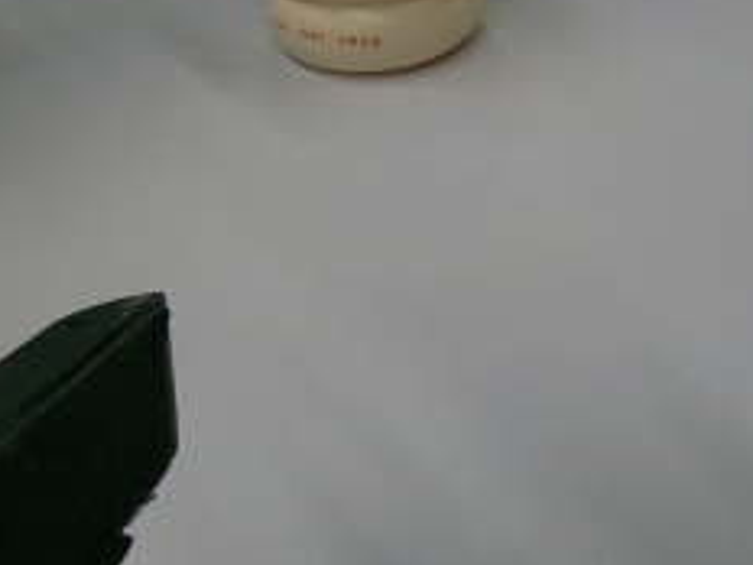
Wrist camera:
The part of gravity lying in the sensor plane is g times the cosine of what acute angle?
Around 45 deg.
